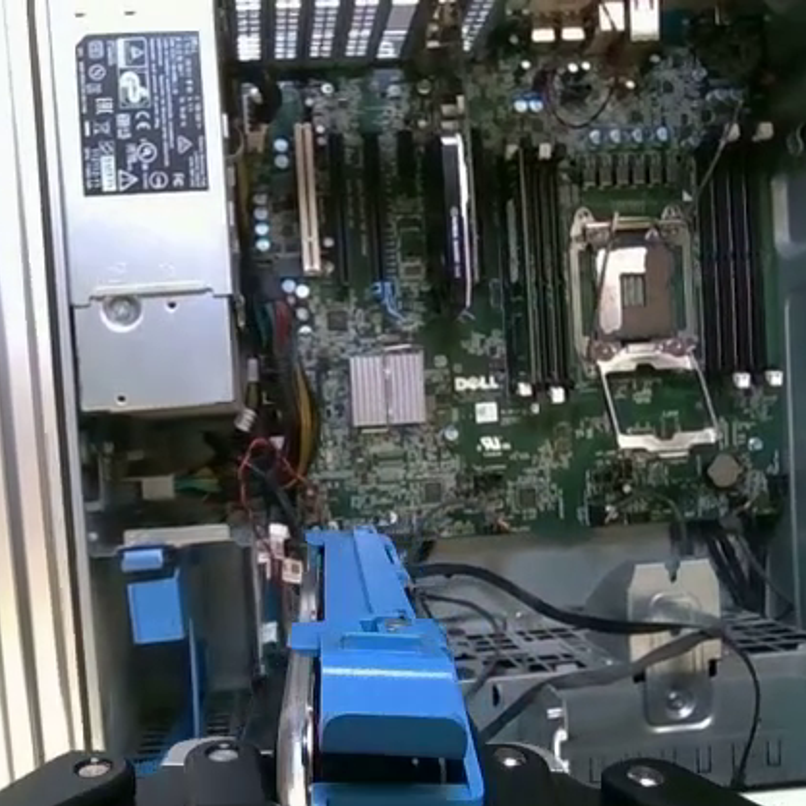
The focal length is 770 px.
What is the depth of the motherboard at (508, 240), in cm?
46.9
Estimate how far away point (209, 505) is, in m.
0.382
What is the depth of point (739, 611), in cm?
49.0
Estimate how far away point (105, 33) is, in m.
0.306
